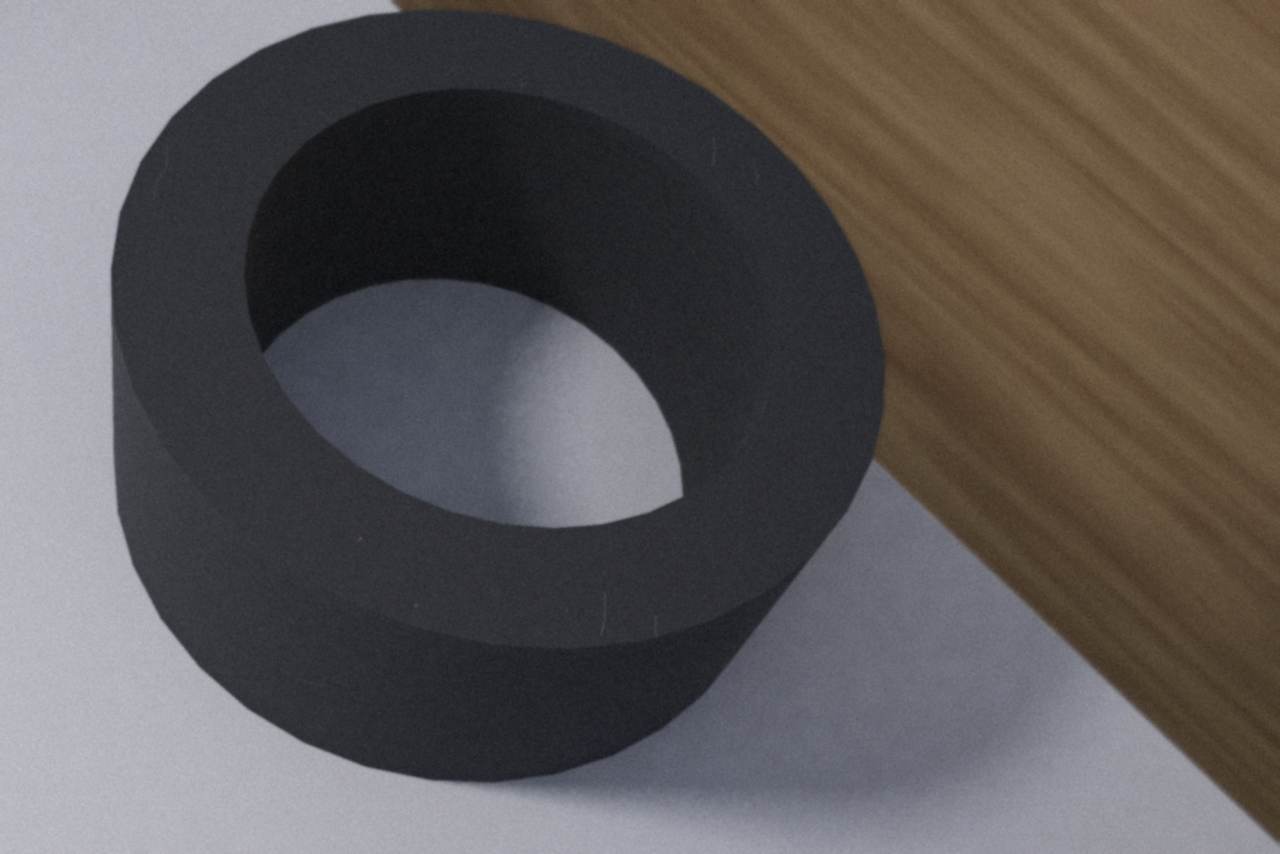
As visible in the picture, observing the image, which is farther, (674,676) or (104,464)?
(104,464)

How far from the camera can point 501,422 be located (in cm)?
26.2

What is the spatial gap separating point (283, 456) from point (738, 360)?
0.079 meters

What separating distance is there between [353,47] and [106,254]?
0.197ft

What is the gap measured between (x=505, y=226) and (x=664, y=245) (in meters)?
0.030

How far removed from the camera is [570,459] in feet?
0.859

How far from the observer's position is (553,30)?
247 millimetres

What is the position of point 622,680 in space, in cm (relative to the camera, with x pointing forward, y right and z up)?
(20.3, -0.2, -3.3)

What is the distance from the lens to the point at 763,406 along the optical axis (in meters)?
0.220

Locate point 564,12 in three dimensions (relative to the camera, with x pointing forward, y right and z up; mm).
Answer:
(773, -38, 208)

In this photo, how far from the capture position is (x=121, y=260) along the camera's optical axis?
7.93 inches

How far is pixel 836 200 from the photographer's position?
71.1 cm

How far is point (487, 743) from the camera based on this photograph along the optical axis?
8.43 inches

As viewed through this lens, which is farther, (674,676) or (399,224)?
(399,224)

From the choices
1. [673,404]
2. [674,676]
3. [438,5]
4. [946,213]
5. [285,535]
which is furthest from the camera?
[438,5]

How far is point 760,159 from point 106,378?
4.32 inches

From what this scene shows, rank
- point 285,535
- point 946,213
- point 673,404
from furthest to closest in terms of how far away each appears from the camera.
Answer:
point 946,213 > point 673,404 > point 285,535

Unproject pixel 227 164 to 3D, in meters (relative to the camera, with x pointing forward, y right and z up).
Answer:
(0.215, -0.057, 0.036)

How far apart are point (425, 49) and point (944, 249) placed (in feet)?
1.560

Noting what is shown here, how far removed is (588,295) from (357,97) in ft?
0.197

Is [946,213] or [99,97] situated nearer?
[99,97]

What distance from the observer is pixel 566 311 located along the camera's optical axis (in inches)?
10.91

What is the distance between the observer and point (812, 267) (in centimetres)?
23.4
